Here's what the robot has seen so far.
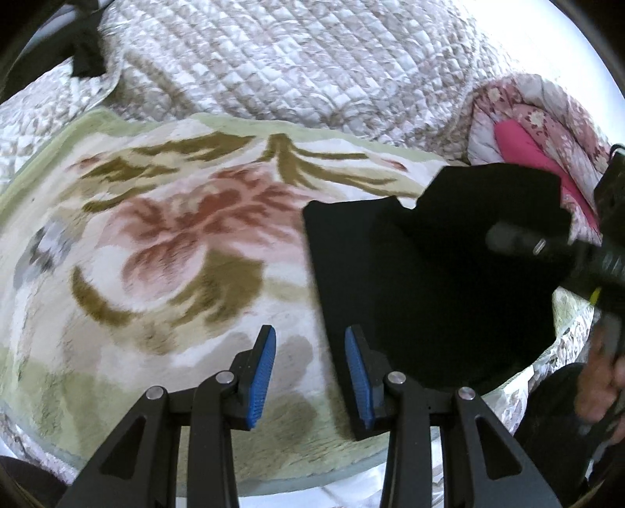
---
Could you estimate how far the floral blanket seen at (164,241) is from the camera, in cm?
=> I'd say 19 cm.
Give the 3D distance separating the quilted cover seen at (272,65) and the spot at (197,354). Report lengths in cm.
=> Somewhere around 47 cm.
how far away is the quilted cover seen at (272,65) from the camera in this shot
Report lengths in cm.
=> It's 33 cm away.
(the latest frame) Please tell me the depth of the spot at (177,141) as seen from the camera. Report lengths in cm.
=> Depth: 26 cm.
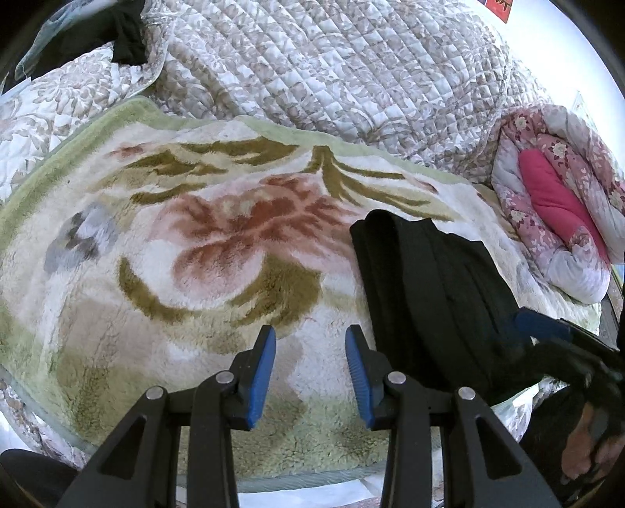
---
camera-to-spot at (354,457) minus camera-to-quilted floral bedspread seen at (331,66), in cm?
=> My estimate is -23 cm.
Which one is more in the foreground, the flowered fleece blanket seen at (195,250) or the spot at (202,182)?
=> The flowered fleece blanket seen at (195,250) is in front.
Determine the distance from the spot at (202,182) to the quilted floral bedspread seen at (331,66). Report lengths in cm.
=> Best guess: 36 cm.
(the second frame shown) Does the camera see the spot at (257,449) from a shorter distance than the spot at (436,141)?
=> Yes.
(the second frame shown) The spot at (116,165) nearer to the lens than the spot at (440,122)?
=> Yes.
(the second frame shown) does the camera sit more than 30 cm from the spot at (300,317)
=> No.
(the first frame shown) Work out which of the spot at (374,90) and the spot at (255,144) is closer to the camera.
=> The nearer one is the spot at (255,144).
